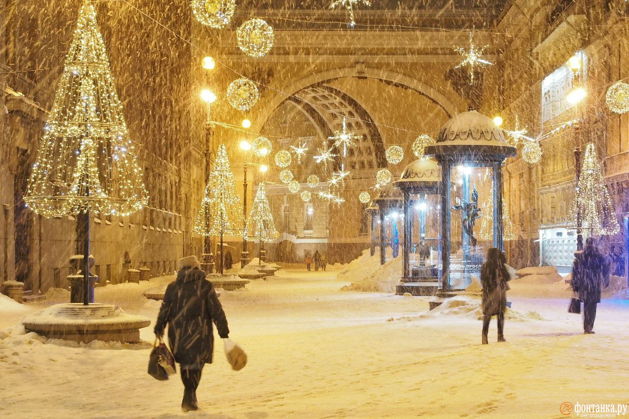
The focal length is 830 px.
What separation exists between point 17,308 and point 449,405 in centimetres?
1233

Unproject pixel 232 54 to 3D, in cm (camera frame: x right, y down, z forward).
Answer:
(-442, -834, 4438)

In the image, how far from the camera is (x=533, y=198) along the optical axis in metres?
40.5

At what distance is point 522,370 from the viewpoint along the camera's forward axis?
9148mm

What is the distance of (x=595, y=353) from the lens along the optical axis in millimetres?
10625

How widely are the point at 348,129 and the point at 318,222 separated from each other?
14.6 metres

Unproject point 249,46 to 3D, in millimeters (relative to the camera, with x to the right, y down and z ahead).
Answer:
(-1769, -4433, 22453)

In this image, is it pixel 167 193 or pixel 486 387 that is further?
pixel 167 193

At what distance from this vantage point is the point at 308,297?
25.1m

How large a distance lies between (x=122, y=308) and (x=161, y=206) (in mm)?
19753

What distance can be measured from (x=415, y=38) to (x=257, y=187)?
28090 millimetres

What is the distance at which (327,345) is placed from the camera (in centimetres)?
1256

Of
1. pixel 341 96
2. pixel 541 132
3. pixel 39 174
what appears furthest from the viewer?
pixel 341 96

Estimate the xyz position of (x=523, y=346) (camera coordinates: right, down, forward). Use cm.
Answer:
(293, 192, 1162)

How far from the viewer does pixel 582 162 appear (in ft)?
98.6

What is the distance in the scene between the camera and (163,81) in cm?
3900

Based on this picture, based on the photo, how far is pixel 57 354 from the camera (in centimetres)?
1076

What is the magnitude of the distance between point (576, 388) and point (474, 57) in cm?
2263

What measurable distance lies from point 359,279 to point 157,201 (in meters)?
9.97

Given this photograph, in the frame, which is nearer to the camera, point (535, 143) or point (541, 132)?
point (535, 143)

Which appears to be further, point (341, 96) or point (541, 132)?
point (341, 96)

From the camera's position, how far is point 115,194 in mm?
29375

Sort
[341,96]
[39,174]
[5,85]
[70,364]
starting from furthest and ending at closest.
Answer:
[341,96]
[5,85]
[39,174]
[70,364]
